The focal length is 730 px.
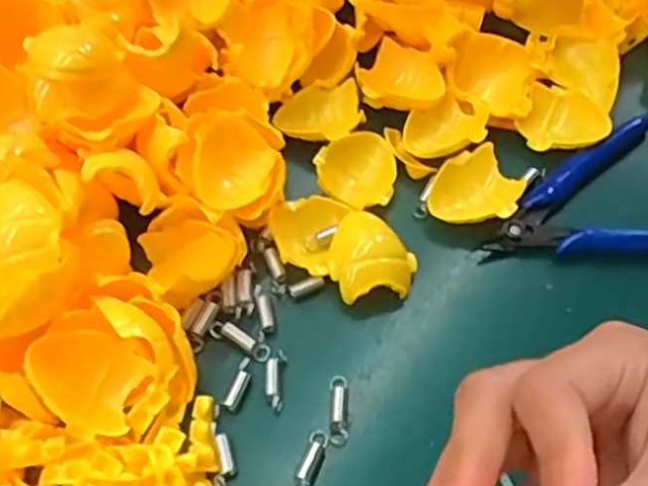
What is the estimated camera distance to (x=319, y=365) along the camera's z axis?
315mm

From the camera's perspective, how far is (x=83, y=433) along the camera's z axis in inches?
10.97

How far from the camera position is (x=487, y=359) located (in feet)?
1.04

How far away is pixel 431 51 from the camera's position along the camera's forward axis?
37.8 centimetres

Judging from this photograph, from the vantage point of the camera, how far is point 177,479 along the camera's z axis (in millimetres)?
278

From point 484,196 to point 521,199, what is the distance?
0.057 ft

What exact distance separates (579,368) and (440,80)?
0.700 feet

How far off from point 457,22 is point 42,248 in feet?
0.77

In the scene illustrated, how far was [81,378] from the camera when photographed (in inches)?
11.09

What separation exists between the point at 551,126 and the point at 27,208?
0.25m

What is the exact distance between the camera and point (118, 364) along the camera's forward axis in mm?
289

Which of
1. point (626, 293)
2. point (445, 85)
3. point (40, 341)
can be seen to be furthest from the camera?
point (445, 85)

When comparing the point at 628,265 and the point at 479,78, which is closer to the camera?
the point at 628,265

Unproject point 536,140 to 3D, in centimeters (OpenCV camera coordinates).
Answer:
(10.8, -5.2, 36.5)

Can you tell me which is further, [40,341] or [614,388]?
[40,341]

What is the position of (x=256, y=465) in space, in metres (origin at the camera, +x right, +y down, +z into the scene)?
(-0.027, 0.089, 0.296)

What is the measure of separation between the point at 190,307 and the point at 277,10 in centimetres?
16.0

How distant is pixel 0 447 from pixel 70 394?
0.03 meters

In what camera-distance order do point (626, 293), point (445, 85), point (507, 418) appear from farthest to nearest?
point (445, 85) > point (626, 293) > point (507, 418)

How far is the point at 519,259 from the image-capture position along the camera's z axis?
33.5 centimetres

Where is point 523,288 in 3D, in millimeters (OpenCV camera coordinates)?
(91, 21, 331)

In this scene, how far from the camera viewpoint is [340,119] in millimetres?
378

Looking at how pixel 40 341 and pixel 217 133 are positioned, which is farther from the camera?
pixel 217 133
